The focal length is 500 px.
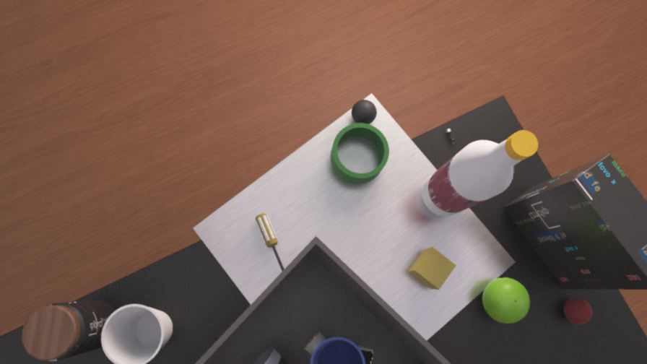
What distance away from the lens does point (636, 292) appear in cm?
155.6

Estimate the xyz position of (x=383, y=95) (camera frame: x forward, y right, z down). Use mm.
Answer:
(1647, 199, -285)

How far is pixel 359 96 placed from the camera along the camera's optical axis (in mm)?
1642

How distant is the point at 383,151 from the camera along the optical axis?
803mm

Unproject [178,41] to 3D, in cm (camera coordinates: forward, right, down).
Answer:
(164.7, -47.9, -46.4)

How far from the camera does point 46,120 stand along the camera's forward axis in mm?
1568

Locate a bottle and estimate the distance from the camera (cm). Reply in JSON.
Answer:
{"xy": [476, 173], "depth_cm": 62.5}

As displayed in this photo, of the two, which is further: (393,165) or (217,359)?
(393,165)

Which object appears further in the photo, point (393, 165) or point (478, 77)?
point (478, 77)

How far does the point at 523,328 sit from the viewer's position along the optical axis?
2.620ft

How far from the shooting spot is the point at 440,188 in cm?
73.3

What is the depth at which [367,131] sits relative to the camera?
2.673ft

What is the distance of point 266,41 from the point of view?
1664mm

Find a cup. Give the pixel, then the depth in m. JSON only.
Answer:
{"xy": [135, 334], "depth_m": 0.758}

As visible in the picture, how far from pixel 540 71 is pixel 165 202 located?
4.299 ft

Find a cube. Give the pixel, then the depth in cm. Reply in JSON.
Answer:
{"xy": [432, 268], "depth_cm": 76.4}

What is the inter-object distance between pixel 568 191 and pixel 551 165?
3.509 feet

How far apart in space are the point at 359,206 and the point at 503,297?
0.858 ft

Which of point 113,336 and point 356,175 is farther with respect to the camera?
point 356,175

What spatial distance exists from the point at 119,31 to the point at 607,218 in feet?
5.076
